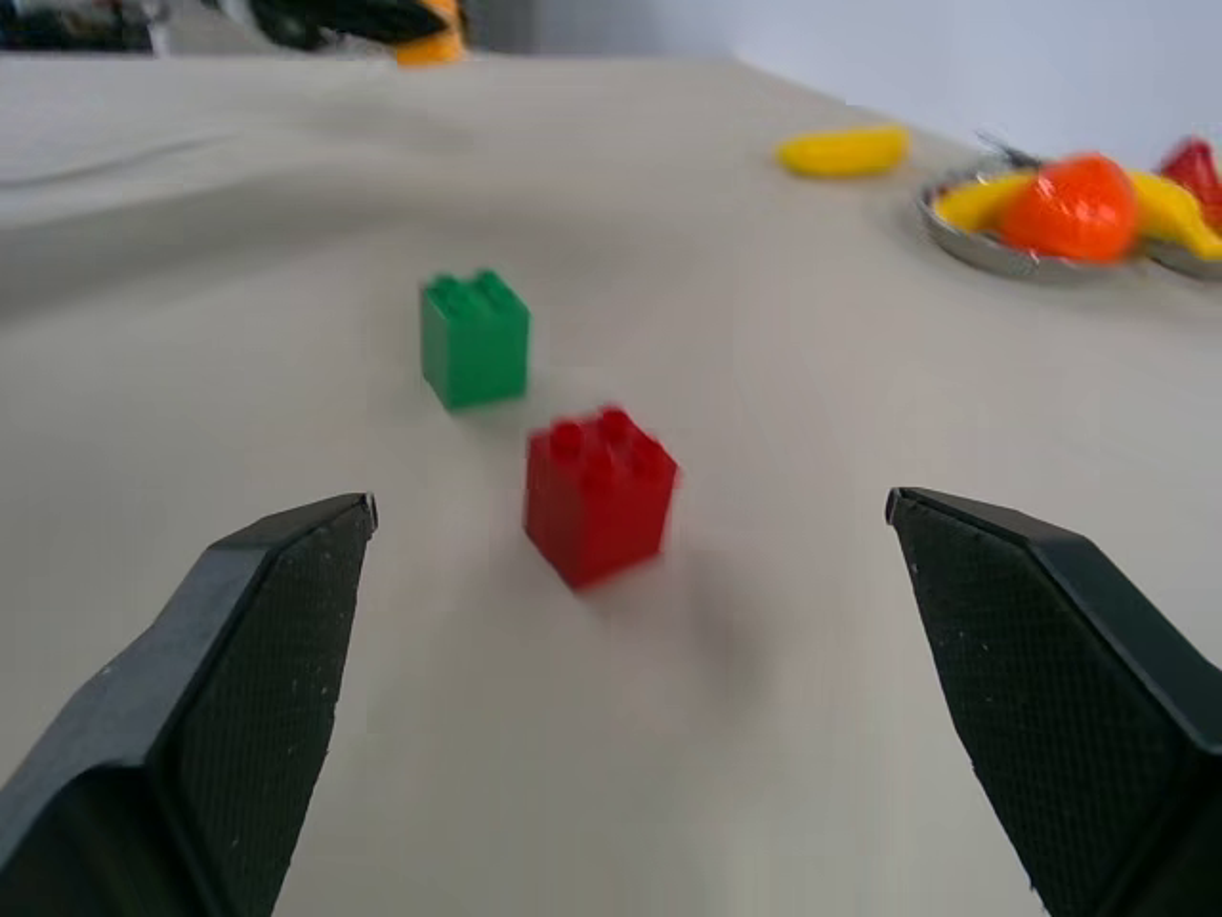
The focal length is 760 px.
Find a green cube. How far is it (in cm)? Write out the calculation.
Pixel: (472, 319)
Edge pixels: (475, 277), (475, 404)
Apparent span = 404 - 277 = 127 px
Real span ~ 4.6 cm
Distance = focal length * real span / apparent span = 760 * 4.6 / 127 = 27.5 cm
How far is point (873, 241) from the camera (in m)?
0.47
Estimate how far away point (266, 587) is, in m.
0.07
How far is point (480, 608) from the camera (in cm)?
20.6
